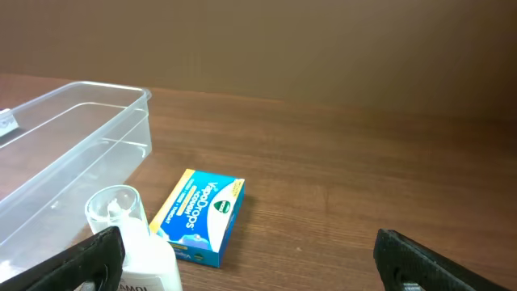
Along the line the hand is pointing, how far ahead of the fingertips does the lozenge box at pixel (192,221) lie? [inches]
5.8

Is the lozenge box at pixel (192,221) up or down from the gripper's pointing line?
down

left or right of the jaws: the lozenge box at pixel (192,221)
left

